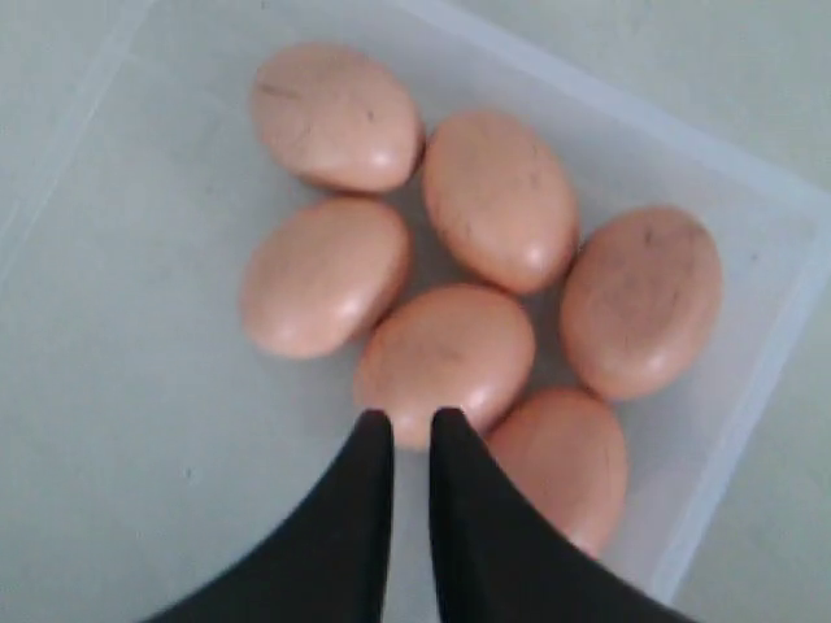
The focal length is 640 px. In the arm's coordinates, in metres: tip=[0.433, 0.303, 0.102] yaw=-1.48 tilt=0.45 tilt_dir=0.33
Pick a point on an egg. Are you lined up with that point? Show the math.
Egg: at (444, 362)
Spot straight below the gripper: (430, 417)
Error right in the picture ≈ 0.004 m
Error up in the picture ≈ 0.016 m
Picture right, in the arm's axes = (cos(yaw), sin(yaw)) = (cos(-1.48), sin(-1.48)) = (0.091, -0.996)
Picture up, in the arm's axes = (-sin(yaw), cos(yaw)) = (0.996, 0.091)
Move = error right × picture right + error up × picture up = 0.004 × (0.091, -0.996) + 0.016 × (0.996, 0.091) = (0.016, -0.003) m
Goal = tip + move = (0.433, 0.303) + (0.016, -0.003) = (0.449, 0.300) m
Length of the move = √(0.016² + (-0.003)²) = 0.016 m
Lined up (within 0.02 m)? 0.016 < 0.02, so yes
